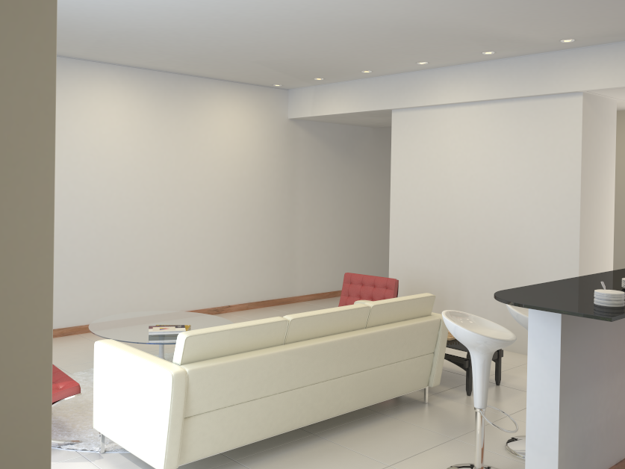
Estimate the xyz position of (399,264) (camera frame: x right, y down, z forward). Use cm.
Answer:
(110, 38, 840)

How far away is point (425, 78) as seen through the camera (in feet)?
25.8

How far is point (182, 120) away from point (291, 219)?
2.33 metres

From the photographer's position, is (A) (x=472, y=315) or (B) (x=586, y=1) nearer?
(A) (x=472, y=315)

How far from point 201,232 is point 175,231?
0.40 m

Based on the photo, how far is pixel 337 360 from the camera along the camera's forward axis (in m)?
4.59

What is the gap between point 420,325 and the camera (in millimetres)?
5163

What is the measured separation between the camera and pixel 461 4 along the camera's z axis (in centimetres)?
499

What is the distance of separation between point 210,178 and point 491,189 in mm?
3696

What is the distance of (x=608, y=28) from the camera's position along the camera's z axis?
5.69 metres

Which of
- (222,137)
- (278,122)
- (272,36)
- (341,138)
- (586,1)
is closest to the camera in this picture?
(586,1)

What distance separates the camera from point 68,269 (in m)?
7.63

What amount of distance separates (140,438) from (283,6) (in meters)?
3.32

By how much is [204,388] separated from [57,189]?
449cm

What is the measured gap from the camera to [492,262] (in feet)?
24.3

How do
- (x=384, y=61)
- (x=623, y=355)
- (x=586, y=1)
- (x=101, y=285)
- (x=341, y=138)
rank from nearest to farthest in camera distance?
1. (x=623, y=355)
2. (x=586, y=1)
3. (x=384, y=61)
4. (x=101, y=285)
5. (x=341, y=138)

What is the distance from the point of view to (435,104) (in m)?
7.78

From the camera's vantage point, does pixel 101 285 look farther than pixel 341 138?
No

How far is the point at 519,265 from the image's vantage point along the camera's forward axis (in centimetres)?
718

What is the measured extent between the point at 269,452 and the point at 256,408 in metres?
0.47

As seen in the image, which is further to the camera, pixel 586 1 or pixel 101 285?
pixel 101 285

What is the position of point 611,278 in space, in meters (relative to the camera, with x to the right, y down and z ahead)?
(1.92, 0.28, 4.27)

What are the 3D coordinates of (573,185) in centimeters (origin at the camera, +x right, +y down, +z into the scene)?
(264, -50, 669)
